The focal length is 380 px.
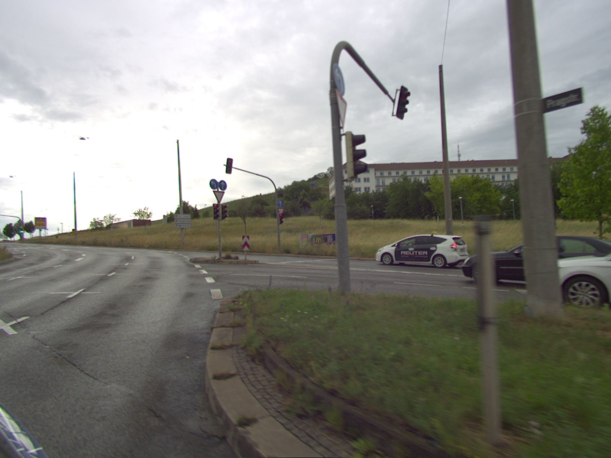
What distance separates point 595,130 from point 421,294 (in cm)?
1773

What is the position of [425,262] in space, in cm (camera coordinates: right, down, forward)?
(576, 155, 1833)

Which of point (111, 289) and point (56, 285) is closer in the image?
point (111, 289)

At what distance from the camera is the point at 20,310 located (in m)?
8.75

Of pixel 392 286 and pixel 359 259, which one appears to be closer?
pixel 392 286

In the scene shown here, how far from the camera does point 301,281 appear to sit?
1320 cm

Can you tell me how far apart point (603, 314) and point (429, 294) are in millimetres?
4848

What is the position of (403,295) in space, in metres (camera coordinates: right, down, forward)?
(2.49, 1.63, 9.62)

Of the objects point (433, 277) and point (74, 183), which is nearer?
point (433, 277)

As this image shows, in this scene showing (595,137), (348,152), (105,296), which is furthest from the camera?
(595,137)

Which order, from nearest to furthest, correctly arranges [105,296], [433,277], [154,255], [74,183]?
1. [105,296]
2. [433,277]
3. [154,255]
4. [74,183]

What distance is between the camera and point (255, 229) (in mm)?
68245

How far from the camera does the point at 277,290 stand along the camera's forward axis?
1078 centimetres

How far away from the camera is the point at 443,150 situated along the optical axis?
2159cm

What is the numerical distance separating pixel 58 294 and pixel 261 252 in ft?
68.2

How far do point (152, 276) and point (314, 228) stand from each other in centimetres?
4649

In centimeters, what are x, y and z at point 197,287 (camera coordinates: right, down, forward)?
(-326, 174, 1154)

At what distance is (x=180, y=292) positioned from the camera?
10.7 m

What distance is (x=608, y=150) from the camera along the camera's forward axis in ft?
65.8

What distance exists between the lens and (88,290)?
11.9 metres

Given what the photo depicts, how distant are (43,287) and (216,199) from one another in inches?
382

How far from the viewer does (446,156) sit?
21560mm

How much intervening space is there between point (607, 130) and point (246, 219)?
4120 cm
